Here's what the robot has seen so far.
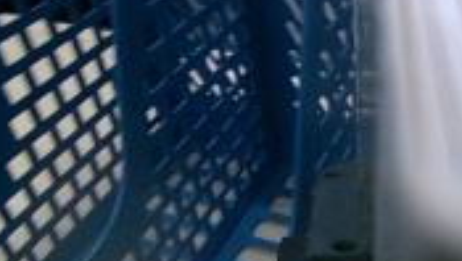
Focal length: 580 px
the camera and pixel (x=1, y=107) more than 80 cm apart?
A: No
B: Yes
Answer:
A
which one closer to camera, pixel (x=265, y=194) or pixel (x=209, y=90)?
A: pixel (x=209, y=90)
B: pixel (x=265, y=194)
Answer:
A
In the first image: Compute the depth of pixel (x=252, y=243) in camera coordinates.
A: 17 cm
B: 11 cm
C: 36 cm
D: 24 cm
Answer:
C
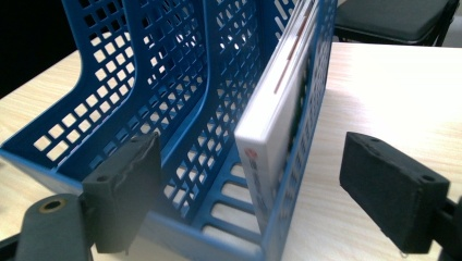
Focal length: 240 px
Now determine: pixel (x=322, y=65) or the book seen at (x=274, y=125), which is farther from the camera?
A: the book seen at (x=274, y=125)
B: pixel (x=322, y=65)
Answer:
B
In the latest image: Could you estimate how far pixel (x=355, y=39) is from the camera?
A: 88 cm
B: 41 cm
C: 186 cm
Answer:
A
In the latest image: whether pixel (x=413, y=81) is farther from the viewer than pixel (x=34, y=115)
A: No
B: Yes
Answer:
A
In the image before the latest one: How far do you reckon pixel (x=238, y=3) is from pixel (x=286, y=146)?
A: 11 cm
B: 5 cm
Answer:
A
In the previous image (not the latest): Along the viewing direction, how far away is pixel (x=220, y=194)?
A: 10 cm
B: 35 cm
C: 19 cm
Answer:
B
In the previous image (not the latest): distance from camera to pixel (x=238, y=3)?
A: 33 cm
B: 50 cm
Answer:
A
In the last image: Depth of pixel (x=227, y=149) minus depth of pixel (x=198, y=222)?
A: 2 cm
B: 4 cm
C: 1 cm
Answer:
B
